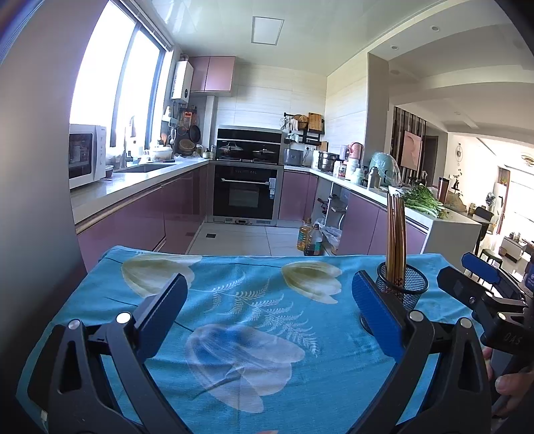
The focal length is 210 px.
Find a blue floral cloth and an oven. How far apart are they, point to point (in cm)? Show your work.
Blue floral cloth: pixel (267, 347), depth: about 23.1 cm
Oven: pixel (245, 192), depth: about 249.3 cm
Difference across the image: about 54.4 cm
Depth difference = 249.3 - 23.1 = 226.2 cm
Total distance = sqrt(difference across the image^2 + depth difference^2) = sqrt(54.4^2 + 226.2^2) = 232.6 cm
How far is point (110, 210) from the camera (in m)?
0.545
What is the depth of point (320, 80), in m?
2.591
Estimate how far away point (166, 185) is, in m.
1.085
